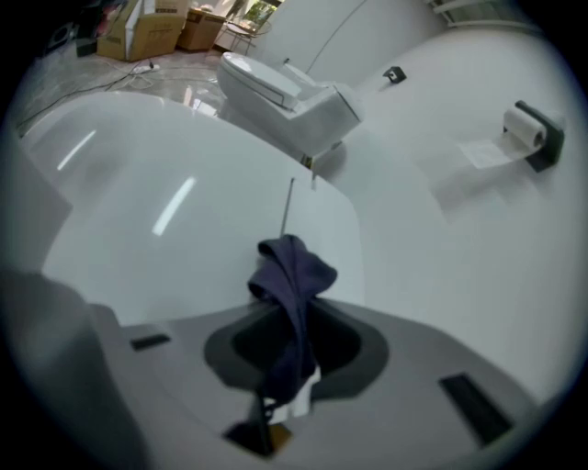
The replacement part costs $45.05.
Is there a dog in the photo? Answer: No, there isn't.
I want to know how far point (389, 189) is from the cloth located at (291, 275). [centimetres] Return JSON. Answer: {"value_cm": 46.8}
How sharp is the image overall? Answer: It is somewhat soft and blurry, with visible smearing in places.
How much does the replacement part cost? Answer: The replacement part costs $45.05.
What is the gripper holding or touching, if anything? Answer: It is holding a dark purple-blue cloth.
